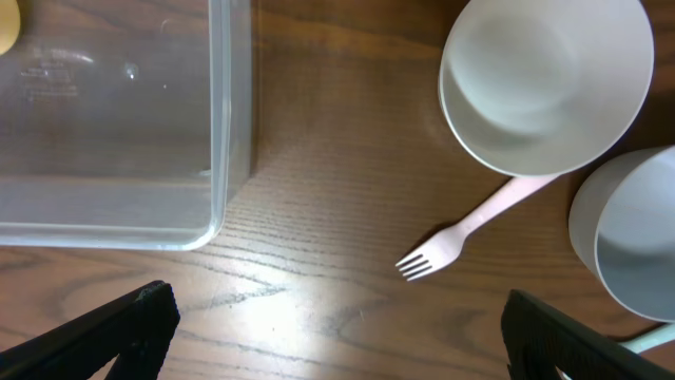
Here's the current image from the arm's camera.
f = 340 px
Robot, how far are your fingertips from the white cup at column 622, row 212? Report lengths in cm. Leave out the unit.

27.2

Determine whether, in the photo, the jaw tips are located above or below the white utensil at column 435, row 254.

below

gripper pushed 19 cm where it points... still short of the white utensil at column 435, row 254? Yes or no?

no

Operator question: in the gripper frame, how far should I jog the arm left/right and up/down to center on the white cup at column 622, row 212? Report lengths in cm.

right by 21.7, down by 5.2

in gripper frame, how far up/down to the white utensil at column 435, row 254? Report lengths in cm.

down by 8.1

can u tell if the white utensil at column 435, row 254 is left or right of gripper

right

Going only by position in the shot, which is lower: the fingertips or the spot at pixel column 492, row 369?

the spot at pixel column 492, row 369

